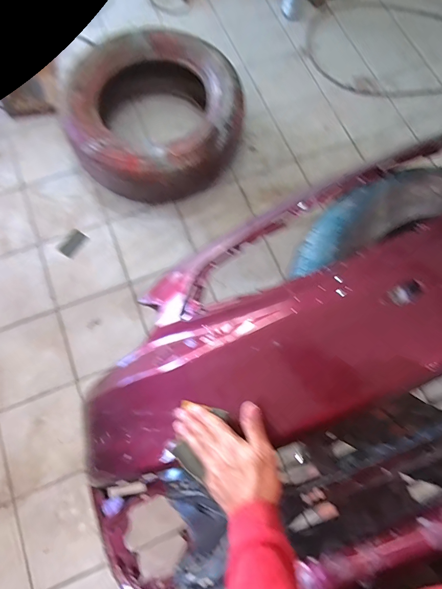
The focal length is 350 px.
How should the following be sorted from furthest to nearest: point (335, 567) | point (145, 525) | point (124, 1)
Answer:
1. point (124, 1)
2. point (145, 525)
3. point (335, 567)

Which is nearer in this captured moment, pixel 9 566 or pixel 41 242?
pixel 9 566

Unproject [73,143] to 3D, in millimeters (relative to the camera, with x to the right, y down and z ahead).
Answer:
(-553, -568, 1306)

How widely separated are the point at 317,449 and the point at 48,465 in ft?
3.49

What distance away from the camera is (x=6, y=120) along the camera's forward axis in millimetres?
1568

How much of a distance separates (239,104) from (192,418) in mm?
1257

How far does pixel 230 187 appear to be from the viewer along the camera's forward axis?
4.950 ft

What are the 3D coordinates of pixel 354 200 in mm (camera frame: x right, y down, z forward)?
(234, -165, 609)

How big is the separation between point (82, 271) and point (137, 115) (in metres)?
0.76

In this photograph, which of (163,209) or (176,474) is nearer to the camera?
(176,474)

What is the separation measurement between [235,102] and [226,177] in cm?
28.8

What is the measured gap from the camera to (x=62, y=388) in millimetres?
1273

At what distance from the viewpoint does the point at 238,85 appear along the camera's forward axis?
53.65 inches

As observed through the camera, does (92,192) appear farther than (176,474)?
Yes

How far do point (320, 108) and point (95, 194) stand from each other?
1152mm

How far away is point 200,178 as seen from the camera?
1.37 meters

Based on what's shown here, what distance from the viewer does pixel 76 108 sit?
4.387ft

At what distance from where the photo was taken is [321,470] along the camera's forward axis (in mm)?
511

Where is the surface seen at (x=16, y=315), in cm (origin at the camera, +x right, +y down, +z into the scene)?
(-78.7, 8.0, 133.6)

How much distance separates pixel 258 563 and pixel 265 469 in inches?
3.83

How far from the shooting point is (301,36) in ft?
5.47

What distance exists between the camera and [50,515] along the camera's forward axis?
3.791ft

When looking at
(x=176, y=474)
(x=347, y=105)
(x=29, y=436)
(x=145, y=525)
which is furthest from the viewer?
(x=347, y=105)
